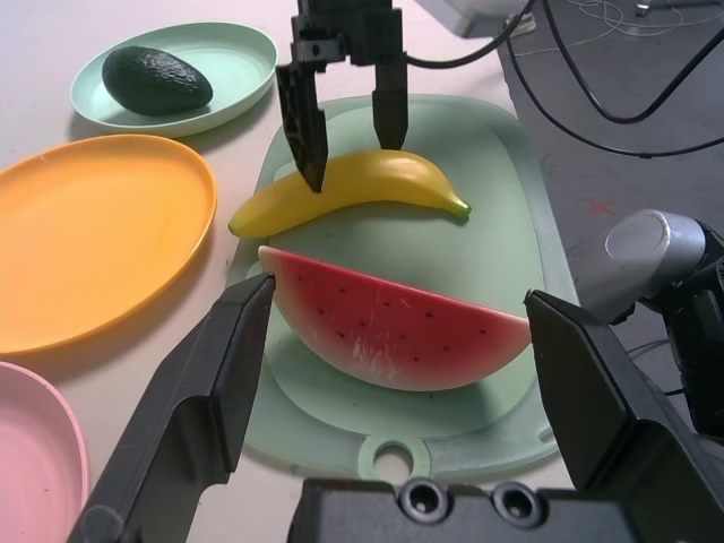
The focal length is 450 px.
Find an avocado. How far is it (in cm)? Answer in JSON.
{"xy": [147, 79], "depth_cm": 36.1}
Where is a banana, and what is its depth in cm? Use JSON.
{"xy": [365, 175], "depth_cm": 28.1}
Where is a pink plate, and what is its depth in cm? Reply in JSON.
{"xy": [43, 460], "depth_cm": 21.0}
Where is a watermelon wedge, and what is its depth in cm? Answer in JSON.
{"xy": [398, 336], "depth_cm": 19.3}
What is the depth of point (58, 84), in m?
0.45
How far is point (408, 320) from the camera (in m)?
0.19
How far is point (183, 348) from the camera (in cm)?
8.8
